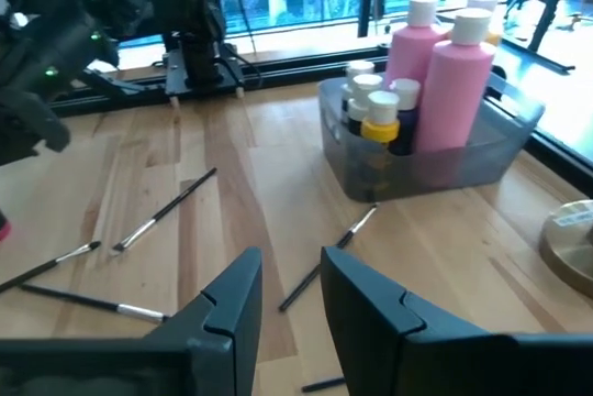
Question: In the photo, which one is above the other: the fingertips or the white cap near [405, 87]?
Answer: In the photo, the white cap near [405, 87] is above the fingertips.

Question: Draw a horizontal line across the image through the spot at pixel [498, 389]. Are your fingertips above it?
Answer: Yes.

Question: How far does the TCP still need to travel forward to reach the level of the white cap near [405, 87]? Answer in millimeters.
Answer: 254 mm more.

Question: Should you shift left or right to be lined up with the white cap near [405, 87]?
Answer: I'd say right.

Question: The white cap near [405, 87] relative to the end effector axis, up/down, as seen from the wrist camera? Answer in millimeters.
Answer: Target offset 36 mm up.

